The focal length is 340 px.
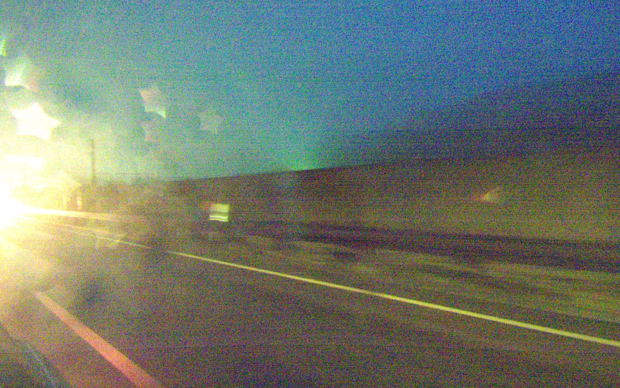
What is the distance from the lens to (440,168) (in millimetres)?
6754

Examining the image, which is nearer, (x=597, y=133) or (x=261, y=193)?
(x=597, y=133)

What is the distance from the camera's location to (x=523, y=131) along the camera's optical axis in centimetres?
577

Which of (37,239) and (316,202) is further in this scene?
(37,239)

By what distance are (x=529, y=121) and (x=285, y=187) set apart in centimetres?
597

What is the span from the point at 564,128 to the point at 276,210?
271 inches

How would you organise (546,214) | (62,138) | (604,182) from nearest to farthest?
(62,138) < (604,182) < (546,214)

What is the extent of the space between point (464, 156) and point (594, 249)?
8.51 feet

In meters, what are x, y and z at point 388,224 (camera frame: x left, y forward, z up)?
(-1.73, 7.49, -0.65)

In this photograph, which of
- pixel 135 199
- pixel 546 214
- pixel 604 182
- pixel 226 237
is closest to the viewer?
pixel 604 182

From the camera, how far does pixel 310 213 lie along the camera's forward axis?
9.01 meters

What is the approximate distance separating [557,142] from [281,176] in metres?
6.37

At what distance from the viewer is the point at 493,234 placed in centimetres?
614

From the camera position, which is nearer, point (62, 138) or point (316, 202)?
point (62, 138)

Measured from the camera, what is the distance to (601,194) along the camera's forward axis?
5.14 meters

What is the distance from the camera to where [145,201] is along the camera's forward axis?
1599cm

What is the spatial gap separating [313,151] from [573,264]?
5934 mm

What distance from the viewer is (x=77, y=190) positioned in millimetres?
23400

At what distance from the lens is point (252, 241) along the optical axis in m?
10.3

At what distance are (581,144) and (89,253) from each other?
38.3ft

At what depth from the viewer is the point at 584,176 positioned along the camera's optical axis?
5.26 m

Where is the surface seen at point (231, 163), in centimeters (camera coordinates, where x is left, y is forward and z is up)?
(253, 1103, 95)

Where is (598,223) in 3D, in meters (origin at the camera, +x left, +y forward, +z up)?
(-4.39, 5.17, -0.43)
